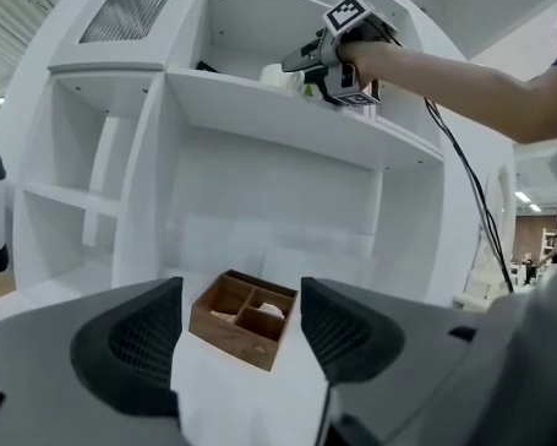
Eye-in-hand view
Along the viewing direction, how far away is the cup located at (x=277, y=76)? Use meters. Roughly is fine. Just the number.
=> 0.31
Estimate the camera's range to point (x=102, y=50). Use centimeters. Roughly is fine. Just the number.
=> 15
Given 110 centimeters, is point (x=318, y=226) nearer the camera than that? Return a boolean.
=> True
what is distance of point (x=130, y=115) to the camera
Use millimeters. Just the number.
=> 346
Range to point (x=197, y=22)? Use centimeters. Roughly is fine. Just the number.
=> 24
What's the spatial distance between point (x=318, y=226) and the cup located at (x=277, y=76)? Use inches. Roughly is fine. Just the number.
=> 18
